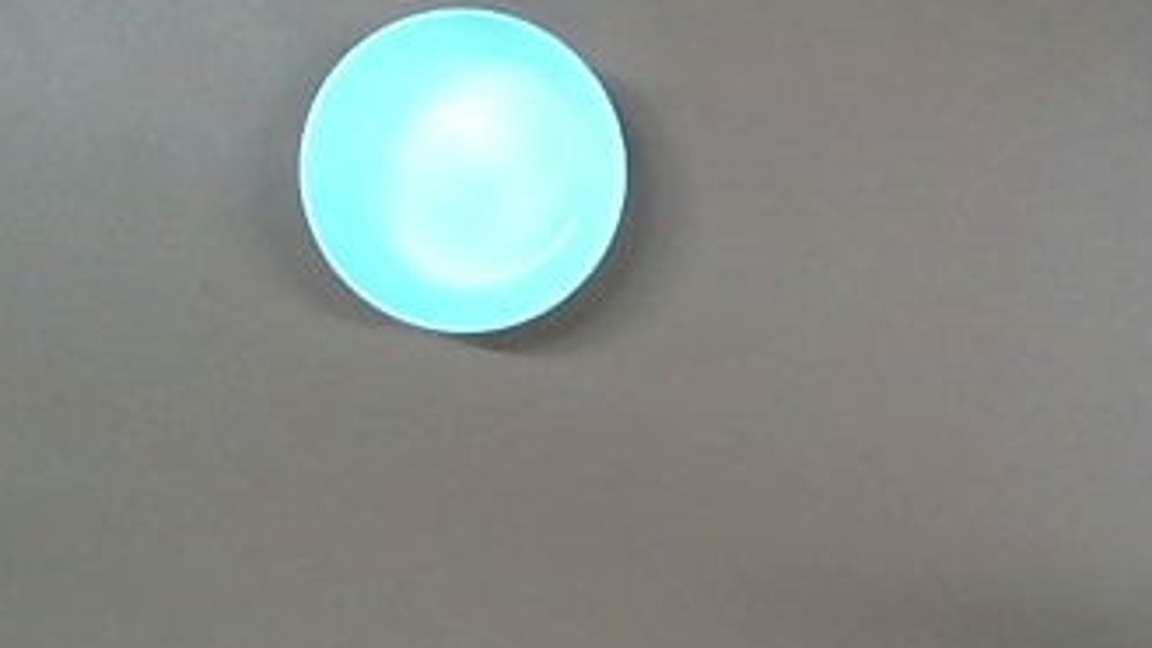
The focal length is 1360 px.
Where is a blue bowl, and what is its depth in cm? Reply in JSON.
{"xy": [463, 141], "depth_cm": 53.2}
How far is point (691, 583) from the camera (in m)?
0.556
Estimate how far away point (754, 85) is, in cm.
54.8
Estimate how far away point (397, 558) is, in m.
0.548
